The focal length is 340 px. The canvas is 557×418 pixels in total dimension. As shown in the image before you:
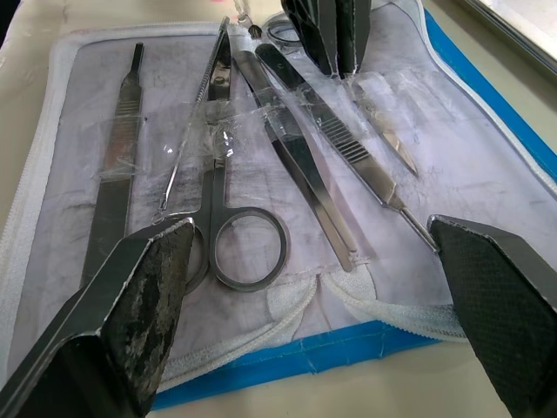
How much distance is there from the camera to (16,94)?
141 mm

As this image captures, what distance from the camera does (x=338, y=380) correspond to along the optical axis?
0.078 meters

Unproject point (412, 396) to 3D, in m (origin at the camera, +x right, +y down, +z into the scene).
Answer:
(0.030, 0.042, 0.075)

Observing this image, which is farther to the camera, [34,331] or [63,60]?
[63,60]

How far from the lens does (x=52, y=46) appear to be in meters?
0.161

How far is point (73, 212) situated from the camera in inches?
4.09

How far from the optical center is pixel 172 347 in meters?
0.082

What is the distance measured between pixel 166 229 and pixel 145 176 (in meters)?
0.038

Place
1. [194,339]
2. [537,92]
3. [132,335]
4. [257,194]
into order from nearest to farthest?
1. [132,335]
2. [194,339]
3. [257,194]
4. [537,92]

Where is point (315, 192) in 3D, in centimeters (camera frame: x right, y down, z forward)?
(1.1, -0.4, 10.8)

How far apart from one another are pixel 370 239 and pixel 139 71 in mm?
120

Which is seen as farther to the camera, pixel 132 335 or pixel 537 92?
pixel 537 92

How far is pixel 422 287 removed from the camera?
0.300 ft

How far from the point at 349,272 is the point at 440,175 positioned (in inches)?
1.91

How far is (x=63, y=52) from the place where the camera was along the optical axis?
15.9 cm

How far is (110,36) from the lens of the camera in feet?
0.539

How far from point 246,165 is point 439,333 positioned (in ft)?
0.246

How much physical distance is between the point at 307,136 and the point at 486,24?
121 millimetres

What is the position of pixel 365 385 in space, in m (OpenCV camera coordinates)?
(0.019, 0.040, 0.077)

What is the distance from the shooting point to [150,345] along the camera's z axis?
0.221ft

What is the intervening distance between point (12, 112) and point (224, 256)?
4.33 inches

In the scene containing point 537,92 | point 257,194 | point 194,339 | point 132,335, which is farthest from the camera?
point 537,92

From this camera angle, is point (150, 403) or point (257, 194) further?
point (257, 194)
